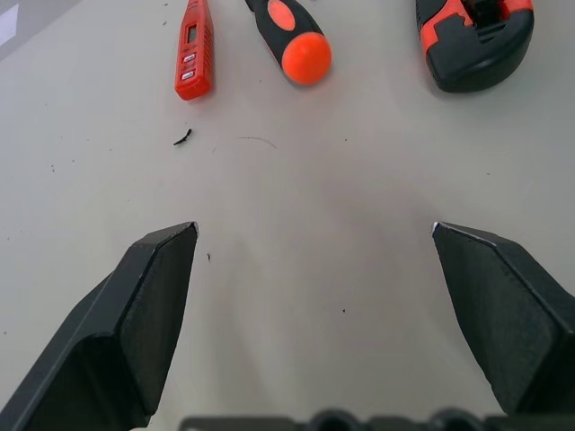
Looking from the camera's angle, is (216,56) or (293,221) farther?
(216,56)

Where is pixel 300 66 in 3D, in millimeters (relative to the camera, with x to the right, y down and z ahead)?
(6, -62, 148)

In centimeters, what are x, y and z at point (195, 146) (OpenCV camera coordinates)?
(-4.2, -3.2, 16.3)

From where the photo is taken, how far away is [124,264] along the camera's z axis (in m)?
0.070

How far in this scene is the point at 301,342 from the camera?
110 millimetres

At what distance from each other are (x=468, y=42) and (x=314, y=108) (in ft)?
0.193

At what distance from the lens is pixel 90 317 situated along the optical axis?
6.1cm

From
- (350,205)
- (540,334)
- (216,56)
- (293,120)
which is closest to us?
(540,334)

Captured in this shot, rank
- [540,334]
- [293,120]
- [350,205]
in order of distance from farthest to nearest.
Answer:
1. [293,120]
2. [350,205]
3. [540,334]

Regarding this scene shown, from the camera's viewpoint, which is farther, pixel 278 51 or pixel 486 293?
pixel 278 51

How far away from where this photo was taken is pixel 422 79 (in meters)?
0.133

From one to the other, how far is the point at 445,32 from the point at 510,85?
0.096 feet

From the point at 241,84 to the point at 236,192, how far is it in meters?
0.060

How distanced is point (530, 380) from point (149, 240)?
81 millimetres

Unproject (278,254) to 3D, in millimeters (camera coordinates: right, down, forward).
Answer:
(-3, 13, 124)

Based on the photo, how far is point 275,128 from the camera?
0.493 ft

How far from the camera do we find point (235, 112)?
0.163m

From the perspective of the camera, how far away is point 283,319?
4.51 inches

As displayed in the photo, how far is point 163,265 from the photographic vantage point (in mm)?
76

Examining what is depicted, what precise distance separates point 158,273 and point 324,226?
64mm

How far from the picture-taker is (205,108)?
17.1 cm

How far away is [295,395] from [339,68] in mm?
126

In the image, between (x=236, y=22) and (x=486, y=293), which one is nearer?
(x=486, y=293)
